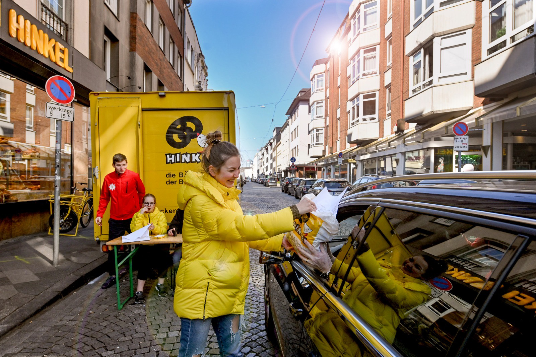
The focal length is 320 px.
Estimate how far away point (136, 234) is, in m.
3.982
